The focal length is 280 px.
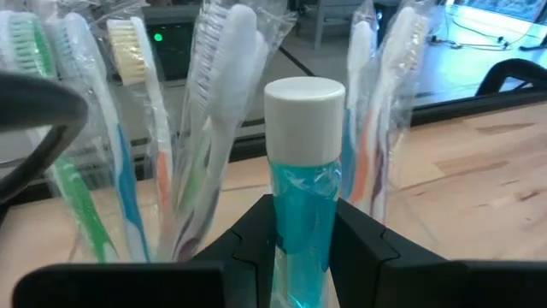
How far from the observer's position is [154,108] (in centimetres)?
13.4

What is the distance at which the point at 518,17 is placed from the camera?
3765 mm

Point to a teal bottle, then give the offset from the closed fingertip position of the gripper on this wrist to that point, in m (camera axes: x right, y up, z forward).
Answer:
[304, 193], offset (-0.002, 0.009, -0.032)

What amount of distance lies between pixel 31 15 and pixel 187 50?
2.663 metres

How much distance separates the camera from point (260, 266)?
6.1 cm

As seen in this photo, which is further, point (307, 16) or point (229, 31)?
point (307, 16)

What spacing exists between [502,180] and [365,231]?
0.320m

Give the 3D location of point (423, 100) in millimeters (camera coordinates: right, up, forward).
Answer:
(1211, 460, 2257)

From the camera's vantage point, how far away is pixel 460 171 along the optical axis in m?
0.309

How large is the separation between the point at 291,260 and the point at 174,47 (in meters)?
2.736

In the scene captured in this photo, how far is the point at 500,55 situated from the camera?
3105 mm

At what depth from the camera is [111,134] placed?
0.427 feet

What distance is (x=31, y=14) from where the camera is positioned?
11.5 centimetres

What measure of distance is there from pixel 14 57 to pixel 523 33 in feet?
16.190

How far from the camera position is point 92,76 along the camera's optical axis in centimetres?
12.4

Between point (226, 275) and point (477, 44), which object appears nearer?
point (226, 275)

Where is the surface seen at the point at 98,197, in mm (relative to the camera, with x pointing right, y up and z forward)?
(-91, -21, 141)
